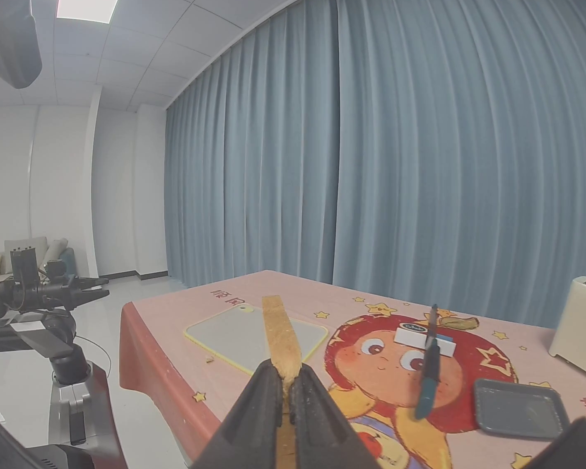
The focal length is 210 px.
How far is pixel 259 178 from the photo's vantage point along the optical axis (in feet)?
5.550

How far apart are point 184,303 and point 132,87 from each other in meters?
3.540

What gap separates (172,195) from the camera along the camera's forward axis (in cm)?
288.4

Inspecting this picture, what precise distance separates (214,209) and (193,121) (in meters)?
1.315

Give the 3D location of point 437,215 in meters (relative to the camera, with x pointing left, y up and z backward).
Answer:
(-0.688, 0.101, -0.916)

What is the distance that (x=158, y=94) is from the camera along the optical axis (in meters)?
2.666

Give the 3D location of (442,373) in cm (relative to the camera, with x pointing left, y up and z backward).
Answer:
(-24.6, -22.2, -26.5)

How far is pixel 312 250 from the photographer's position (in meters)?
1.377

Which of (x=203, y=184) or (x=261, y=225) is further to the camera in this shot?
(x=203, y=184)

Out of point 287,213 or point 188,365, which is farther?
point 287,213

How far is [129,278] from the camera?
298.7 centimetres

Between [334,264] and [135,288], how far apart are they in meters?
2.866

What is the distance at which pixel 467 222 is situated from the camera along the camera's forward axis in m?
0.822

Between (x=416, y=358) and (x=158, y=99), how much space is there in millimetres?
4226

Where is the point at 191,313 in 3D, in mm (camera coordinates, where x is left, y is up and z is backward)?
(255, -195, -485)

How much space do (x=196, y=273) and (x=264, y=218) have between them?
1.400m

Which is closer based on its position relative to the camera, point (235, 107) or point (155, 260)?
point (235, 107)

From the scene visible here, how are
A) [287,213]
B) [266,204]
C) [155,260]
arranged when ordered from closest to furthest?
[287,213]
[266,204]
[155,260]

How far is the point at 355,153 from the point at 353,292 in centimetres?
82.8

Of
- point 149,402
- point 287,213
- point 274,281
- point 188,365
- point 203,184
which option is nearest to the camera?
point 188,365

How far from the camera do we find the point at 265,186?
64.25 inches

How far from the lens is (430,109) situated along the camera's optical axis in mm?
886

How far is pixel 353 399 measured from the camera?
236 mm
